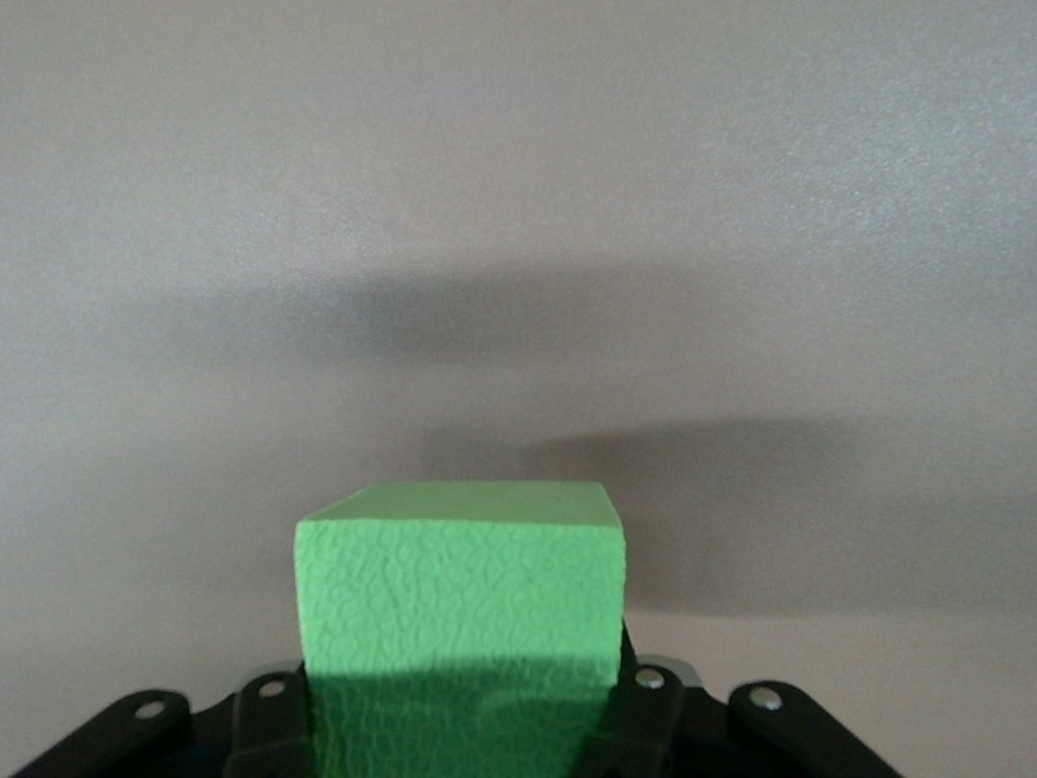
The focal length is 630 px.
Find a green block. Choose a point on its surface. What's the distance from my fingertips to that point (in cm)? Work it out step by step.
Where the fingertips would meet: pixel (481, 619), depth ≈ 16.4 cm
Green block: pixel (462, 600), depth ≈ 11.2 cm
Forward = object depth − fingertip depth = 11.2 − 16.4 = -5.2 cm
Right of the fingertips ≈ 0.0 cm
Down from the fingertips ≈ -2.2 cm
Distance = √(forward² + right² + down²) = √((-5.2)² + 0.0² + (-2.2)²) = 5.6 cm
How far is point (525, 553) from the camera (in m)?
0.11
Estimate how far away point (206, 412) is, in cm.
24.2
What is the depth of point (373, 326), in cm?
21.8
